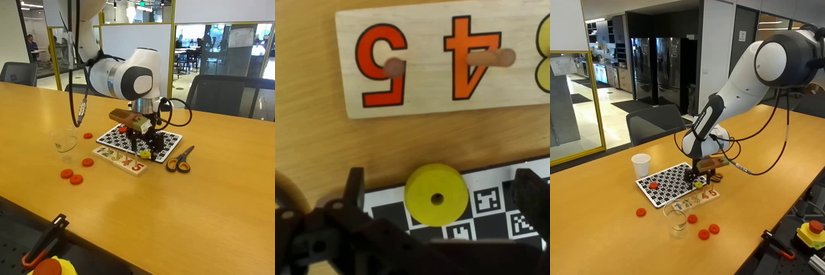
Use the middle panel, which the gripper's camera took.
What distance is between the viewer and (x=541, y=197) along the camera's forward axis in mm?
138

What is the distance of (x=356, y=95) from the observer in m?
0.146

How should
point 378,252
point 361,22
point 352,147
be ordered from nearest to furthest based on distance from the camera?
point 378,252
point 361,22
point 352,147

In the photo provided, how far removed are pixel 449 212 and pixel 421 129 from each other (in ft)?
0.167

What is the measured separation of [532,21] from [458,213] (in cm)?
10.8

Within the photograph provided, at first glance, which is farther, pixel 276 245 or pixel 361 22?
pixel 361 22

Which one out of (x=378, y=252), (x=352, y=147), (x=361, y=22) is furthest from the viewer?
(x=352, y=147)

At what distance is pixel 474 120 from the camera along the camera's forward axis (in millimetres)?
164

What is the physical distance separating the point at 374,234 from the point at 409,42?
0.094m

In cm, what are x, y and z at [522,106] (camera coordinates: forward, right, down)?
(16.4, 6.1, -1.7)

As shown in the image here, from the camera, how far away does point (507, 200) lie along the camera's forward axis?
17.6cm

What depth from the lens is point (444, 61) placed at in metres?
0.144

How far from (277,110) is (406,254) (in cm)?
11.2

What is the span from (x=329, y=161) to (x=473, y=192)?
8.8 centimetres

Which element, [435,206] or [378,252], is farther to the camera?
[435,206]

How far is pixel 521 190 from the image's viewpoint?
159mm

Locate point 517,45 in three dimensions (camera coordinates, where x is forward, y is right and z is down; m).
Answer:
(0.146, 0.052, -0.046)

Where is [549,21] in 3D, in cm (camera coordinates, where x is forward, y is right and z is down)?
(14.4, 6.6, -5.7)

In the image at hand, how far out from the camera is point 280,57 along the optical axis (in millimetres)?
143

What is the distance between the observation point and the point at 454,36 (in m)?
0.141

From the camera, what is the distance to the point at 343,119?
15.6 cm

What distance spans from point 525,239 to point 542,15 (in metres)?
0.131

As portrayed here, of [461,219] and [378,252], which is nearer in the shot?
[378,252]
